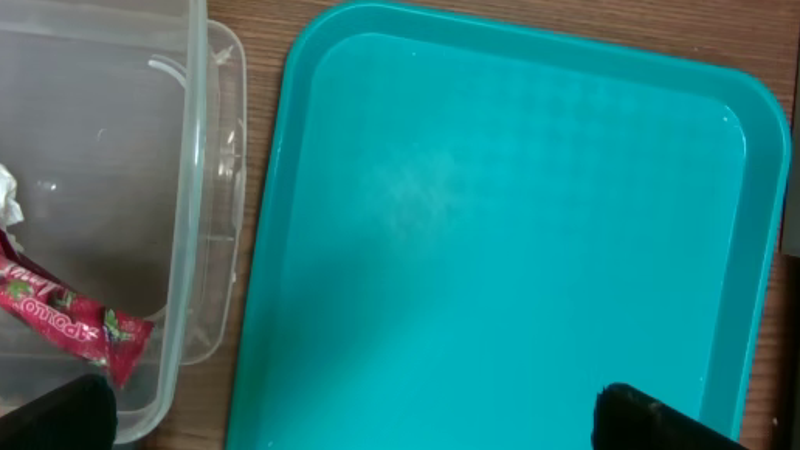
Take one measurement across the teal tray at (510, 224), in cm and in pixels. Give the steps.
Real size ≈ 30.3 cm
Edge pixels: (256, 244), (758, 326)
Apparent size = sqrt((758 - 256)^2 + (326 - 244)^2) = 509 px
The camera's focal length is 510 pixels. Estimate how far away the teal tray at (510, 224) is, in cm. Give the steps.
Distance from the camera = focal length * real size / apparent size = 510 * 30.3 / 509 = 30.4 cm
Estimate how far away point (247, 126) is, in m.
0.287
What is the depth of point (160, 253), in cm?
28.4
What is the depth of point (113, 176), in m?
0.280
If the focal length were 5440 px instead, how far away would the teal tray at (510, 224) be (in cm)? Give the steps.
Distance from the camera = focal length * real size / apparent size = 5440 * 30.3 / 509 = 323.8 cm
